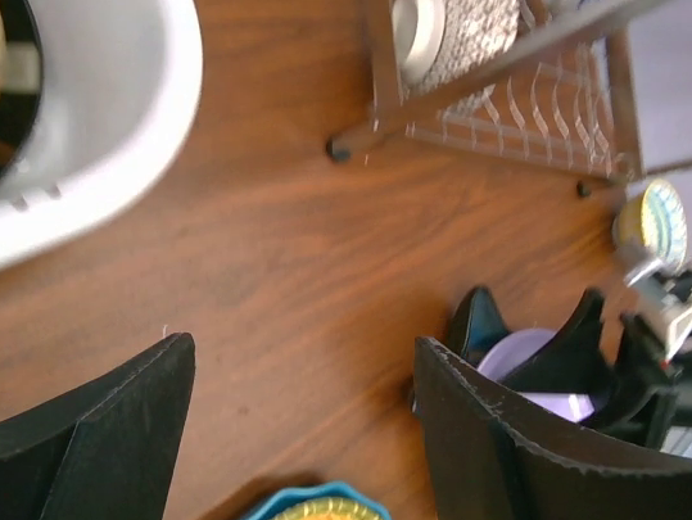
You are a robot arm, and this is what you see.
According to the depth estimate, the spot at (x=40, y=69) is 27.7 centimetres from the camera.
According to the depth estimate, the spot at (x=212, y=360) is 35.4 centimetres from the camera.
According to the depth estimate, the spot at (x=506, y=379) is 44.2 centimetres from the camera.
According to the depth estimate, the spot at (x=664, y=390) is 30.6 centimetres from the camera.
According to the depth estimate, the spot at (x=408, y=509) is 44.7 centimetres from the camera.
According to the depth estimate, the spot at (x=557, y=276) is 60.6 centimetres from the camera.
